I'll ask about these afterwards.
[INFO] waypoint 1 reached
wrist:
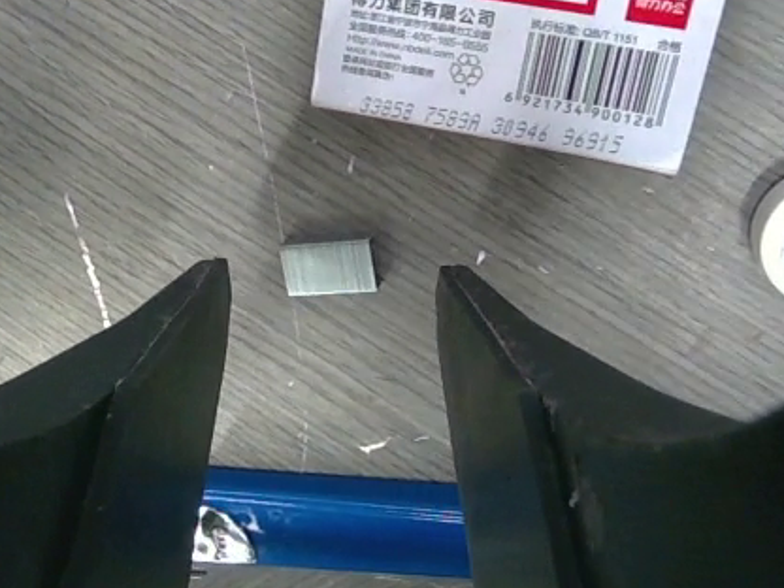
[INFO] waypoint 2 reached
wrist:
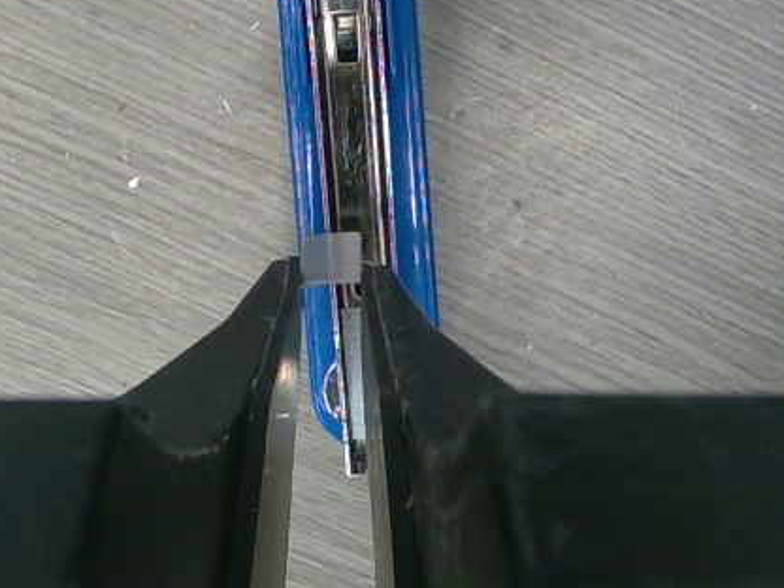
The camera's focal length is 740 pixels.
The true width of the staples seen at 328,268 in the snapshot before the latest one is 0.014 m.
